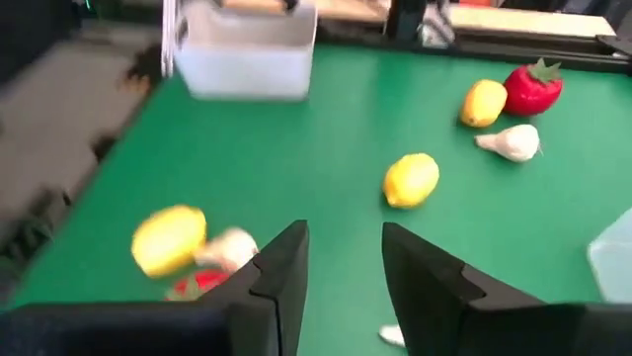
From this camera angle, which side of the lemon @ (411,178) should you search to find the round red toy fruit @ (534,82): right or left?
Right.
Would denying that the lemon is to the left of the round red toy fruit @ (534,82) be a mistake?
Yes.
